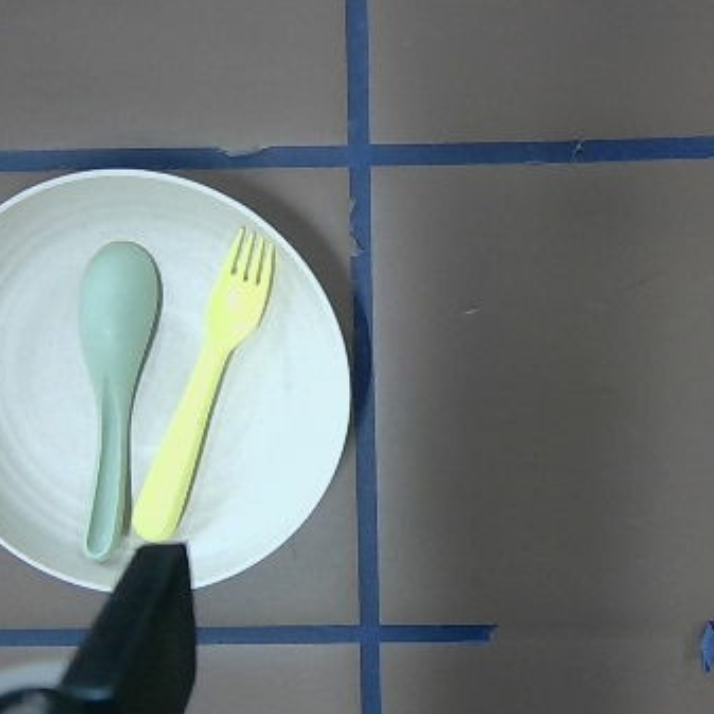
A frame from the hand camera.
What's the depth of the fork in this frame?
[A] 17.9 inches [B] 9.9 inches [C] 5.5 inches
[A] 17.9 inches
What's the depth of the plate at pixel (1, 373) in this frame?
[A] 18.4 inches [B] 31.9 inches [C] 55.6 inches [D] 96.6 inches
[A] 18.4 inches
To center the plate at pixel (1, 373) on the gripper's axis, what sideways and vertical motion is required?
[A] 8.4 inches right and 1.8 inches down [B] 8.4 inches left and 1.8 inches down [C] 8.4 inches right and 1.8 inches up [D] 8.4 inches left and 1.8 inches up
[B] 8.4 inches left and 1.8 inches down
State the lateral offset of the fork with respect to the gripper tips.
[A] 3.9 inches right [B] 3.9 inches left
[B] 3.9 inches left
